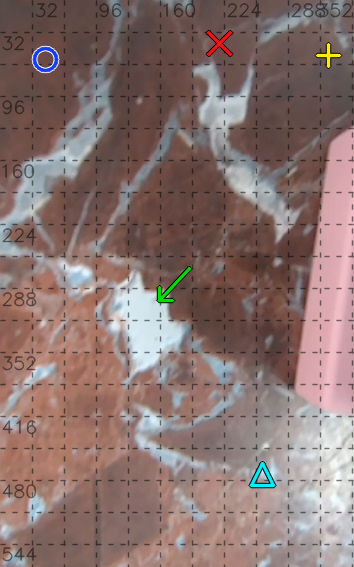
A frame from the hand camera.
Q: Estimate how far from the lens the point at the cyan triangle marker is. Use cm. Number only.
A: 9.4
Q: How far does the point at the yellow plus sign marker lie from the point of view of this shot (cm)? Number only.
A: 9.4
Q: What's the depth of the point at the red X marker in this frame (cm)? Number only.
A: 9.2
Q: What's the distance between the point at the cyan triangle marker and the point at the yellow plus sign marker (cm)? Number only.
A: 10.0
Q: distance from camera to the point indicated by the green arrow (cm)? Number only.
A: 9.1
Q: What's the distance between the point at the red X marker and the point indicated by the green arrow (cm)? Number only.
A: 6.0
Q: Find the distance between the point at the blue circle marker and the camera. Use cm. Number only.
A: 8.8
